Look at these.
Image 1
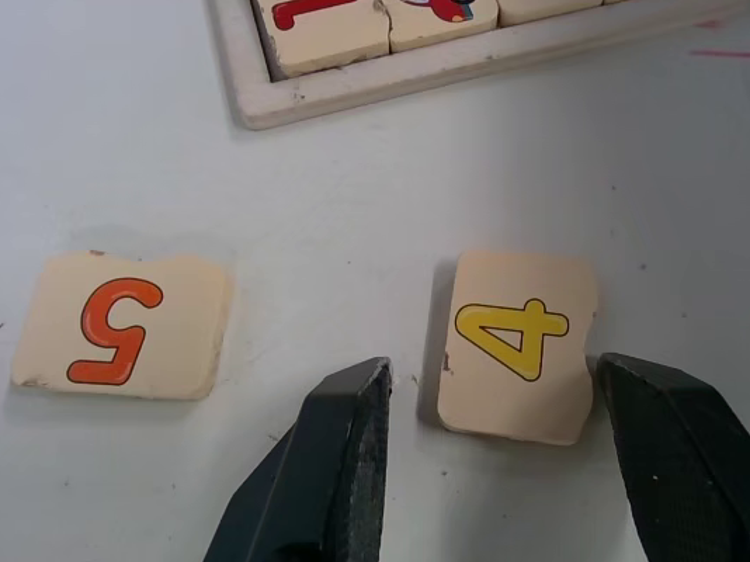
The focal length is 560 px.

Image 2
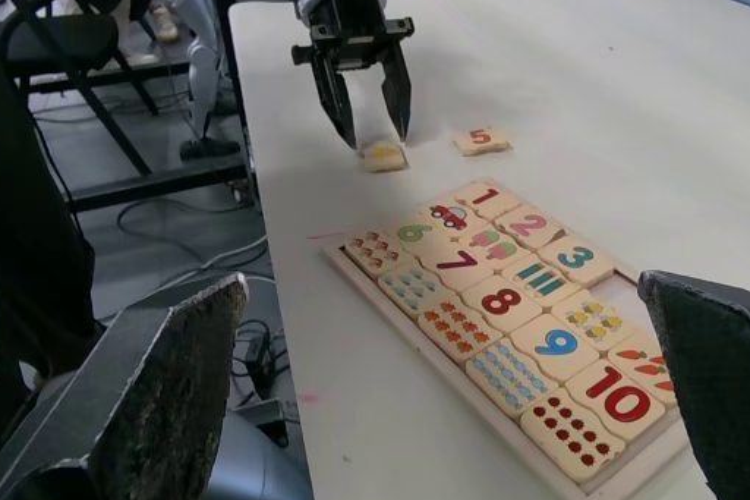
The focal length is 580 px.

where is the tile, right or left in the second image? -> right
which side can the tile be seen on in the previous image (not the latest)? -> left
